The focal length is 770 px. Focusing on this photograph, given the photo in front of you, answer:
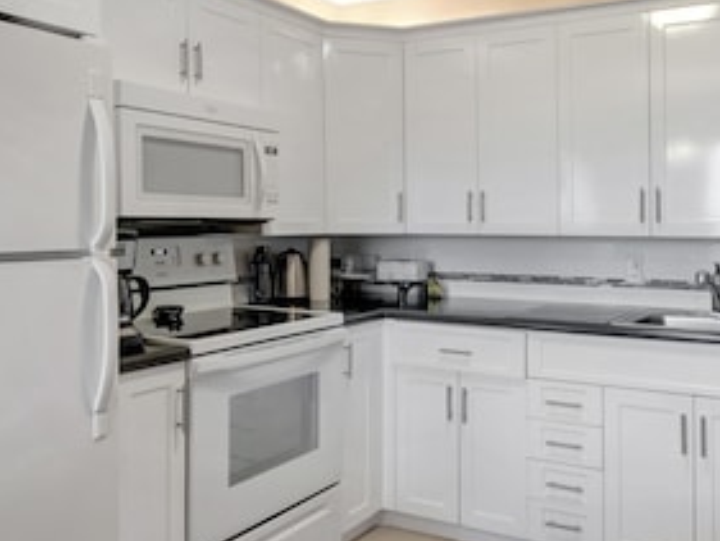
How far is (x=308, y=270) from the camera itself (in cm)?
380

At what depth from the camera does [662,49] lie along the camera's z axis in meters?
3.05

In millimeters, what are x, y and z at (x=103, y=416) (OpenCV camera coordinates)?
(-651, 368, 2139)

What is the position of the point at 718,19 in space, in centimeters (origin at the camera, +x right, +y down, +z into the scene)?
(146, -102, 292)

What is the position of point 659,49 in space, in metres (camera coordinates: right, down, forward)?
(1.27, -0.93, 3.05)

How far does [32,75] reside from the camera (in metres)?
1.93

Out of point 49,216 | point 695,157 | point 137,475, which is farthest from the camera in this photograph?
point 695,157

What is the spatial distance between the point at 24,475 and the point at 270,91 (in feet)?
6.21

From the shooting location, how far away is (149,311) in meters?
3.19

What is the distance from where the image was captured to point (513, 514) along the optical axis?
10.5ft

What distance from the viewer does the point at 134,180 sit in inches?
99.8

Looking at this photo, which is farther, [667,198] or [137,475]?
[667,198]

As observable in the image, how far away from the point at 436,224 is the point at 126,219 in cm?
158

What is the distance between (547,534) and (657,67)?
6.44ft

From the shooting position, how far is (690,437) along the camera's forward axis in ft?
9.12

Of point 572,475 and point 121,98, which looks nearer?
point 121,98

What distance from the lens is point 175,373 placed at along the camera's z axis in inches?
98.1

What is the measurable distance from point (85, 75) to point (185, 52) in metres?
0.94

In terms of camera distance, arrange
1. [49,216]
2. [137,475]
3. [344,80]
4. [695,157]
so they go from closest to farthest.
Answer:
1. [49,216]
2. [137,475]
3. [695,157]
4. [344,80]

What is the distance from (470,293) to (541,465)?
3.60ft

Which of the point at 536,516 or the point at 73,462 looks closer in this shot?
the point at 73,462

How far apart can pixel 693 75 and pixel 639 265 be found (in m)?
0.92

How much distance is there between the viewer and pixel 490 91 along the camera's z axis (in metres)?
3.51
